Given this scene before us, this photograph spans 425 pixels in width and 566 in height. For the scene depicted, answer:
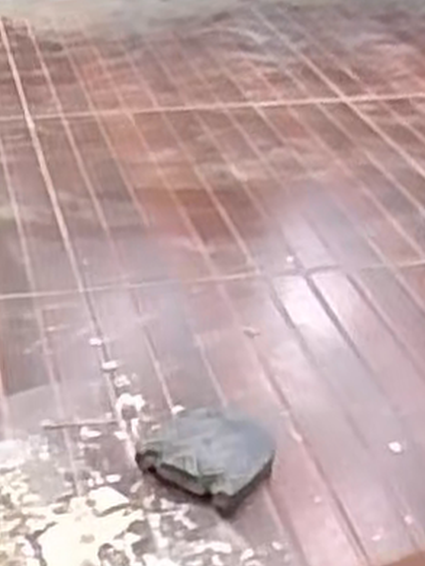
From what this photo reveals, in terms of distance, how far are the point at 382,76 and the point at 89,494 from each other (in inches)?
38.02

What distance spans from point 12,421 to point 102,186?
1.348 feet

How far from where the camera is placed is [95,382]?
2.627 ft

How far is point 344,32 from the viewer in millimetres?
1681

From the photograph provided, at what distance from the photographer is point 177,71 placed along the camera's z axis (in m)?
1.458

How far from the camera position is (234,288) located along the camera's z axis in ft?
3.102

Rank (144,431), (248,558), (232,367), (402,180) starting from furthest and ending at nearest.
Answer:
(402,180), (232,367), (144,431), (248,558)

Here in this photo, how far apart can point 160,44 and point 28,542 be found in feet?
3.436

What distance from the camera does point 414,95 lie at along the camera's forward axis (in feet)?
4.714

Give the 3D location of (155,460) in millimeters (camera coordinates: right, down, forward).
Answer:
(-38, 118, 712)

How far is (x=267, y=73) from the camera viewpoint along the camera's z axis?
147.2 cm

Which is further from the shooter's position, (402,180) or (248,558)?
(402,180)

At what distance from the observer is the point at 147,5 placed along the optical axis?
1.790m

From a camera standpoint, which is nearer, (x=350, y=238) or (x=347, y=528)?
(x=347, y=528)

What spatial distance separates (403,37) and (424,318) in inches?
34.20

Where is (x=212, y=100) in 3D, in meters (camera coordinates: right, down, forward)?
(0.000, -0.240, 1.384)

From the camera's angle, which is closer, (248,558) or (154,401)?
(248,558)

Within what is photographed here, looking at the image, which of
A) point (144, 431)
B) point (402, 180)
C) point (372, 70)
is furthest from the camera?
point (372, 70)

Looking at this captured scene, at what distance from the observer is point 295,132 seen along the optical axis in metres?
1.278

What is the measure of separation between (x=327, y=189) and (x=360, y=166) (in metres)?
0.063

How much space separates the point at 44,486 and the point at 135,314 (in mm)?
226

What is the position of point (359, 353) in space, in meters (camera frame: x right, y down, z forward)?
(0.118, 0.056, 0.877)

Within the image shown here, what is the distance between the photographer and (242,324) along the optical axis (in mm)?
887
